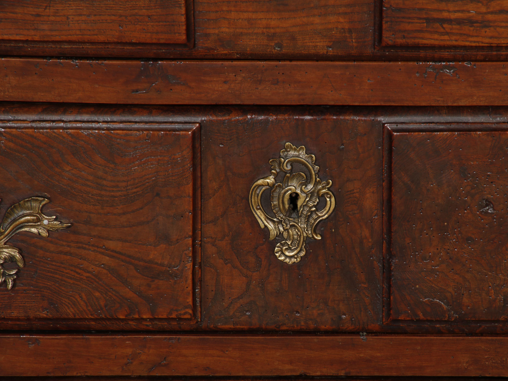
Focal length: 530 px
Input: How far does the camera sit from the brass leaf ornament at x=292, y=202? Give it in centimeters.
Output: It's 48.7 cm away.
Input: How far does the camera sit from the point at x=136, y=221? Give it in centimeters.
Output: It's 48.1 cm away.
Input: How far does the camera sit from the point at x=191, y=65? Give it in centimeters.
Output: It's 47.1 cm away.
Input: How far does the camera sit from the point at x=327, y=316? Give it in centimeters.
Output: It's 49.3 cm away.
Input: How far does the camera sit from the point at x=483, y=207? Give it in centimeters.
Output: It's 48.1 cm away.
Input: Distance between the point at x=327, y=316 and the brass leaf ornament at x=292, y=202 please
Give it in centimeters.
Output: About 11.1 cm.
